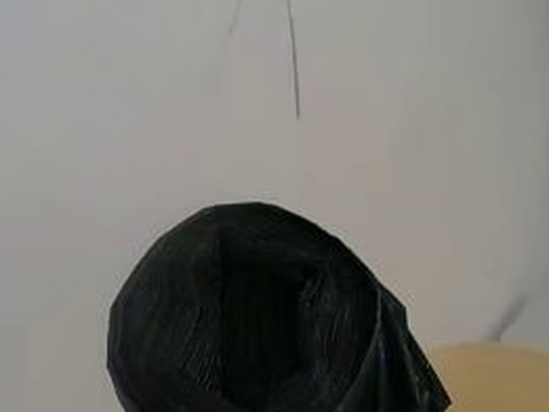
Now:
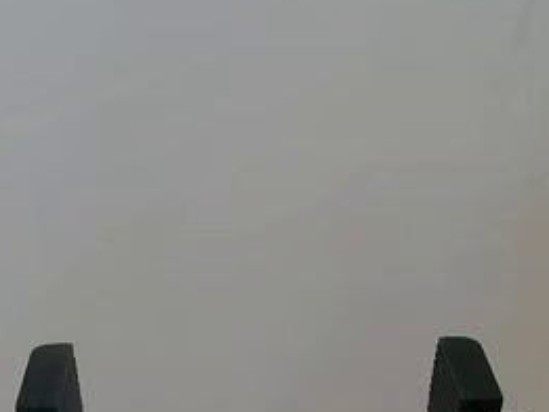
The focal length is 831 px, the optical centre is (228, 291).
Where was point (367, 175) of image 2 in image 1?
[52, 185]
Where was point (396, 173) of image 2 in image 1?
[88, 182]
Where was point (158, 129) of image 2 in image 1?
out of view
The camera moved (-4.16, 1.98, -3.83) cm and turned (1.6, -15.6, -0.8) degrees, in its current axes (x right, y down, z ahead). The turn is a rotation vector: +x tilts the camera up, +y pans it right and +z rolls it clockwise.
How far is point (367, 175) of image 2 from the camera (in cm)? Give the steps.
Match in image 1: (52, 185)
Lens distortion: small
Corrected for the turn = (52, 185) rotated by (-1.6, 15.6, 0.8) degrees = (282, 210)
Disparity in x = 282 − 367 = -85 px
Pixels from centre = 282 − 228 = 54 px
Depth = (focal length × move right − pixels from centre × move ahead) ÷ disparity = (831 × (-4.16) − 54 × (-3.83)) ÷ (-85) = (-3456.96 − (-206.82)) ÷ (-85) = -3250.14 ÷ (-85) = 38.2 cm
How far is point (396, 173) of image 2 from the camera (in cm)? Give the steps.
Match in image 1: (88, 182)
Lens distortion: small
Corrected for the turn = (88, 182) rotated by (-1.6, 15.6, 0.8) degrees = (317, 206)
Disparity in x = 317 − 396 = -79 px
Pixels from centre = 317 − 228 = 89 px
Depth = (focal length × move right − pixels from centre × move ahead) ÷ disparity = (831 × (-4.16) − 89 × (-3.83)) ÷ (-79) = (-3456.96 − (-340.87)) ÷ (-79) = -3116.09 ÷ (-79) = 39.4 cm
